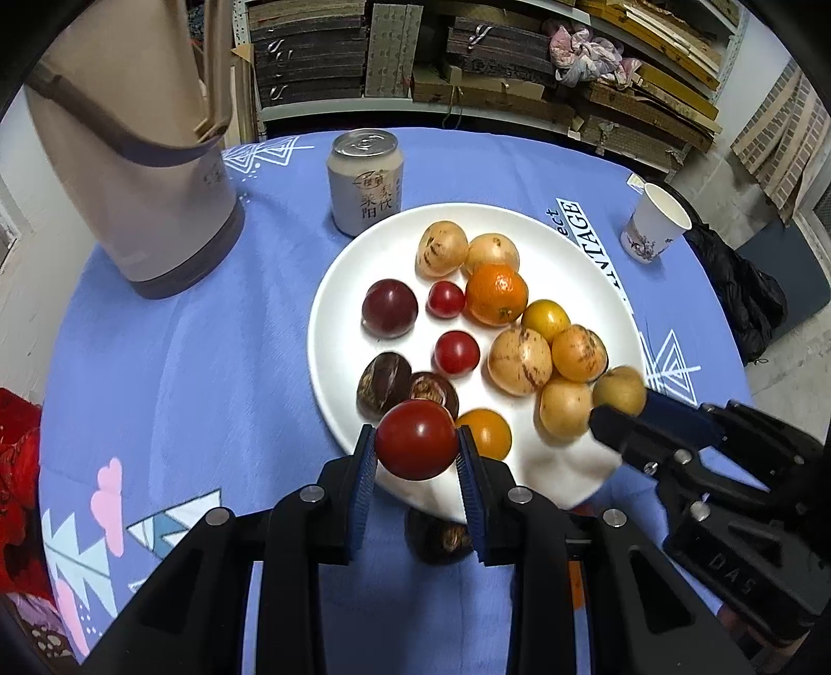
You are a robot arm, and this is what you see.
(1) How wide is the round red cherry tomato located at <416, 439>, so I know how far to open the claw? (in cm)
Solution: About 2.9 cm across.
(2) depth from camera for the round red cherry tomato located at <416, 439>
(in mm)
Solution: 104 mm or so.
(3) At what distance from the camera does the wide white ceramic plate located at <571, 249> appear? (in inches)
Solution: Estimated at 10.3 in.
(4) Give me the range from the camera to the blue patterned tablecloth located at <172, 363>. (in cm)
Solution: Its depth is about 21.6 cm.
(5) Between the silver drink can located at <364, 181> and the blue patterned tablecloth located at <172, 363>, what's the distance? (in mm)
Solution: They're about 222 mm apart.
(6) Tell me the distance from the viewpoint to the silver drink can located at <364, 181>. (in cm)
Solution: I'd say 22.5 cm.
